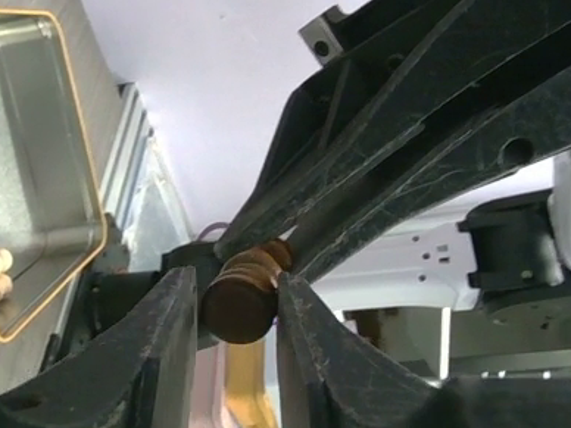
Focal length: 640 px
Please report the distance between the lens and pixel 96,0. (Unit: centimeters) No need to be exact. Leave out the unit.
68
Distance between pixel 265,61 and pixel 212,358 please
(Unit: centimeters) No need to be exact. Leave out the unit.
40
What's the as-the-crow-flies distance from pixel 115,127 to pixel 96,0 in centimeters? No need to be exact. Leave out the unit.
14
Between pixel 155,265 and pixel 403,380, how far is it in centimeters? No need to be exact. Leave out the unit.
72
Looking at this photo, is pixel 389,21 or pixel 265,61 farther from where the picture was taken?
pixel 265,61
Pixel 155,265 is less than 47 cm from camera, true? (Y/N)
N
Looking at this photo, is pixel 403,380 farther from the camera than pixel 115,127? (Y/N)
N
